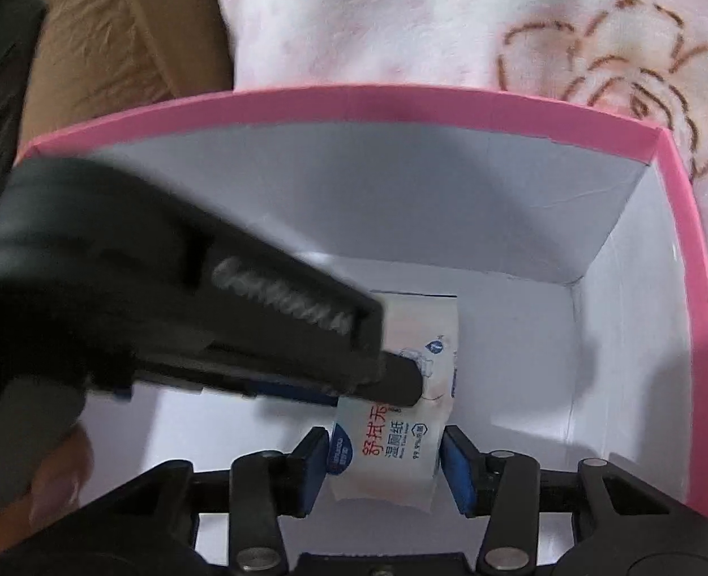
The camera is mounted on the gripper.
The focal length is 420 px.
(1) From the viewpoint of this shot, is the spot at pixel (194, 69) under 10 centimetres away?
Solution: no
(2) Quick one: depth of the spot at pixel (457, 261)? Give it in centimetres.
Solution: 18.8 centimetres
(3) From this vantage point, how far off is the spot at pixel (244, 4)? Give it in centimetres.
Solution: 15.7 centimetres
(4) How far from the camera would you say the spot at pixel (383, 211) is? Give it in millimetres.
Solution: 167 millimetres
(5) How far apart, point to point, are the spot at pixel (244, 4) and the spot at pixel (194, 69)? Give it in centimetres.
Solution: 5.6 centimetres
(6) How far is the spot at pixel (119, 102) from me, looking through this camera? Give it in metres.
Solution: 0.182 metres
